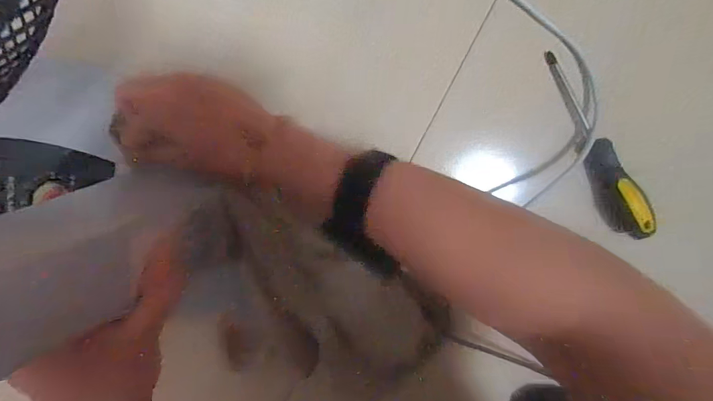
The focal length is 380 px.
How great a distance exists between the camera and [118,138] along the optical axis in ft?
0.97

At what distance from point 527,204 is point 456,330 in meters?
0.20

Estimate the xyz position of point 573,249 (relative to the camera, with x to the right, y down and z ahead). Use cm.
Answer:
(12.8, 2.9, 22.5)

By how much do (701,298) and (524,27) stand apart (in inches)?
11.13

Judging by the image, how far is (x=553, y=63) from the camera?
36.3cm

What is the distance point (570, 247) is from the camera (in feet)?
0.74

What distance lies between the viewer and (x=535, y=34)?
363mm

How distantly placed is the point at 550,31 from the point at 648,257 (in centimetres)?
23.2

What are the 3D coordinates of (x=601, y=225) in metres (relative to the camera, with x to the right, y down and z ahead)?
(0.244, 0.025, 0.381)

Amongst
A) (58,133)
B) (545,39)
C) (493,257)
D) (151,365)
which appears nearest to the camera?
(493,257)

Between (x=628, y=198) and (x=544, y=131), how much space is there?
99 millimetres

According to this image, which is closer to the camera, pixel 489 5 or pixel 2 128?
pixel 2 128

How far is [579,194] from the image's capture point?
0.38 metres

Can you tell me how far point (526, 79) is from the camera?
382 mm

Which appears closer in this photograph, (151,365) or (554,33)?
(151,365)

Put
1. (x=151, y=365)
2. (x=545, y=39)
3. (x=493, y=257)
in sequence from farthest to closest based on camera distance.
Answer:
(x=545, y=39)
(x=151, y=365)
(x=493, y=257)

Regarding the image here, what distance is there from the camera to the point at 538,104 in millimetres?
383

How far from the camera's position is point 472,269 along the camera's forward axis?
0.890 feet

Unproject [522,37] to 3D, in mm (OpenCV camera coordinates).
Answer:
(160, -157, 369)

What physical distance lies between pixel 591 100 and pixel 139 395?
17.65 inches

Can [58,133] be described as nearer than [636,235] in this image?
Yes

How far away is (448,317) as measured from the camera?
0.28 m

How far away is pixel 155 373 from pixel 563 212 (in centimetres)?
40.2
